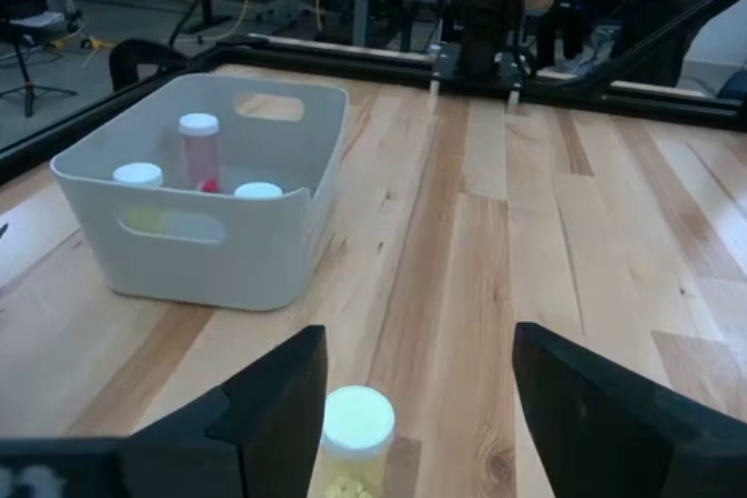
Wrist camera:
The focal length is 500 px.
Hand placement for shoving the pink bottle located at (197, 123) away from the gripper: left or right side of it, from the camera's view?

Right

Quick one: tapping the pink bottle located at (197, 123) to move it nearer the pill bottle located at (357, 423). right or left side, as seen in the image?

Left

With one ping from a sonar on the camera, would it pick up the echo off the pill bottle located at (357, 423) before the one off the pink bottle located at (197, 123)?

Yes

